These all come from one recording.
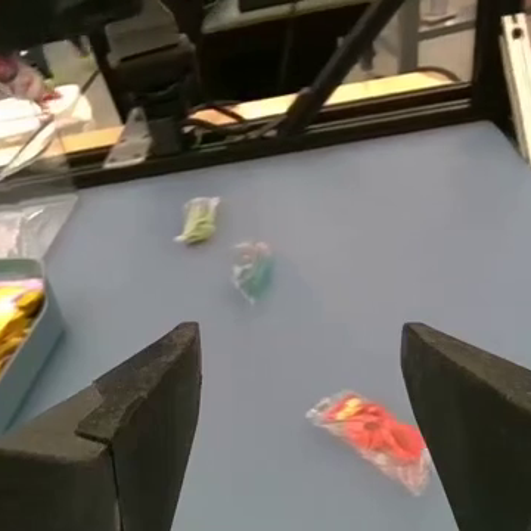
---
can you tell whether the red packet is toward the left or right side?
right
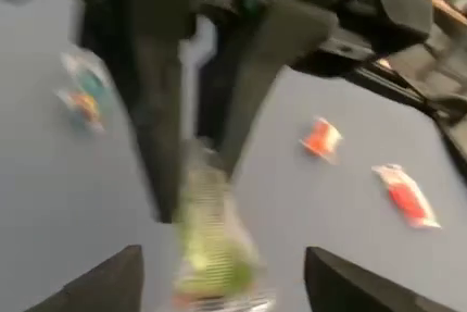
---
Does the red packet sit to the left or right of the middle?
right
